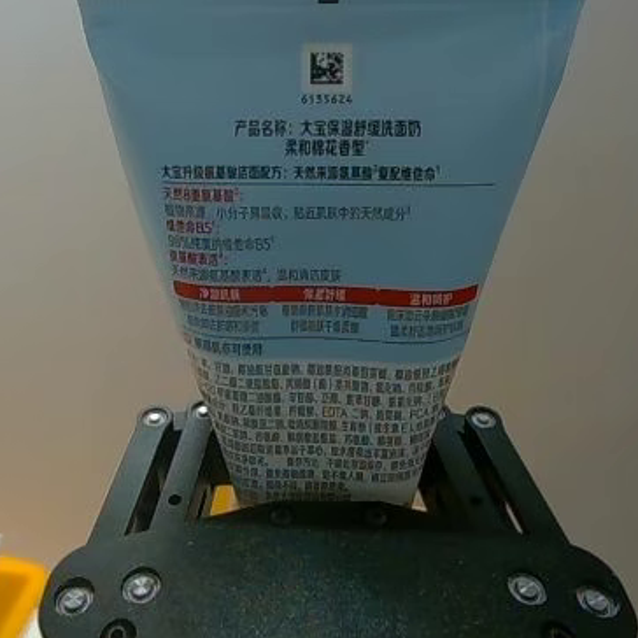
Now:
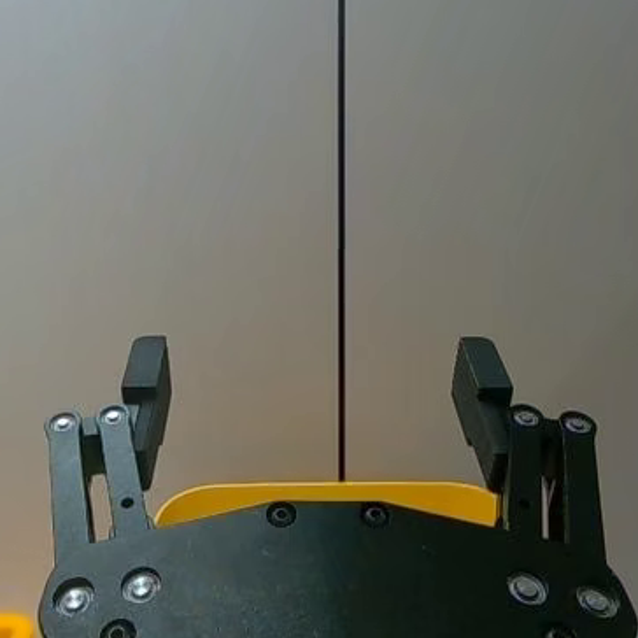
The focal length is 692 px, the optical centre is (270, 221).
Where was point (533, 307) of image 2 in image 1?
[581, 360]
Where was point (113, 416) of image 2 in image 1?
moved
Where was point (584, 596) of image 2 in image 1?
on the gripper
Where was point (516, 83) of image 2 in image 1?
[604, 136]
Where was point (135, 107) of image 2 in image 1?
hidden
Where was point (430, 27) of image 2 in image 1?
hidden
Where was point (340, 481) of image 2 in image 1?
hidden
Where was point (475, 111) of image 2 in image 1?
[559, 157]
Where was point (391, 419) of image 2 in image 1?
hidden
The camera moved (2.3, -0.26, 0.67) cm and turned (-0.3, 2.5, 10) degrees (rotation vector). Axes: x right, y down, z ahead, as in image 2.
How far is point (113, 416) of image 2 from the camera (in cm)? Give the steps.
In image 1: it moved, so can't triangulate
Depth by eye ≈ 14.6 cm
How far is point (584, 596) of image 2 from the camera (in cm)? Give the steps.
In image 1: it moves with the camera, so can't triangulate
Depth by eye ≈ 10.7 cm
